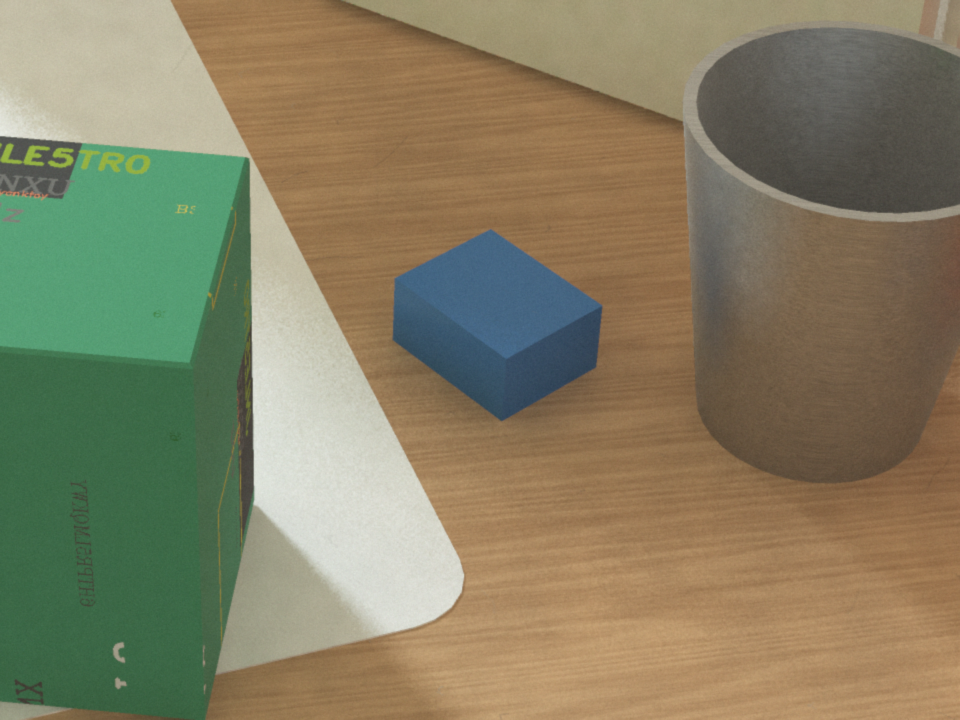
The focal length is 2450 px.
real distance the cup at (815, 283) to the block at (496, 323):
3 inches
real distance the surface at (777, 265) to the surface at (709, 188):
1 inch
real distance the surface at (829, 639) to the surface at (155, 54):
11 inches
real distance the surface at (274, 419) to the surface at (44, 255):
5 inches
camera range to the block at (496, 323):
23 inches
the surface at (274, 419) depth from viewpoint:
23 inches
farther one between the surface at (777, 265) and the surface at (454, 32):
the surface at (454, 32)
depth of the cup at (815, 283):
21 inches
